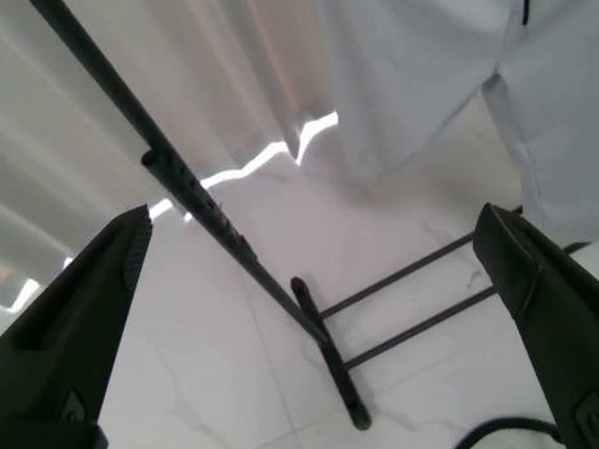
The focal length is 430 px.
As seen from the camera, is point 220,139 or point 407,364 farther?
point 220,139

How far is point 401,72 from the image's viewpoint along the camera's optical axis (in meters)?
0.59

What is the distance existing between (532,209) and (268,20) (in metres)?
0.79

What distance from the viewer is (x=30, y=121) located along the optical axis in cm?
104.1

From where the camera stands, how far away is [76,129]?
1105 mm

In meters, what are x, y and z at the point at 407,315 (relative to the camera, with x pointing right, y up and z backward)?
(0.261, -0.222, -1.046)

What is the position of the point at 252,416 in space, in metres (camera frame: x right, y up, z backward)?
(-0.113, -0.466, -1.022)

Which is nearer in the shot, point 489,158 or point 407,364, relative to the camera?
point 407,364

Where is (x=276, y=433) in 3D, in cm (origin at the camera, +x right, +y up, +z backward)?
(-5.4, -48.9, -98.7)

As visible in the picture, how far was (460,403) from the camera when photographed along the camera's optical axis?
91.8cm

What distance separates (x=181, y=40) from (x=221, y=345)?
799 mm

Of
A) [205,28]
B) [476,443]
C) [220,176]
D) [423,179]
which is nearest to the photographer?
[476,443]

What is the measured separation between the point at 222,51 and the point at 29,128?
1.745 feet

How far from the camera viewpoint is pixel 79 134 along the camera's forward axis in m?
1.12

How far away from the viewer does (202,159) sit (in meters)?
1.38

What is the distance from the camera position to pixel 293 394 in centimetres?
102.5

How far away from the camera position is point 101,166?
4.001 ft

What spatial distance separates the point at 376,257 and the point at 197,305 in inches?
20.79

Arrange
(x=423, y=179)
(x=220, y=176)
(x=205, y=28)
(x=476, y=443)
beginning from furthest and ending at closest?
1. (x=220, y=176)
2. (x=423, y=179)
3. (x=205, y=28)
4. (x=476, y=443)

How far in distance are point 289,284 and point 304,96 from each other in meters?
0.60

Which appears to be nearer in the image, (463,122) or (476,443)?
(476,443)

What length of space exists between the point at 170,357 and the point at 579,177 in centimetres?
103.1

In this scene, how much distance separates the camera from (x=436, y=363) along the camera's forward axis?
3.195 feet
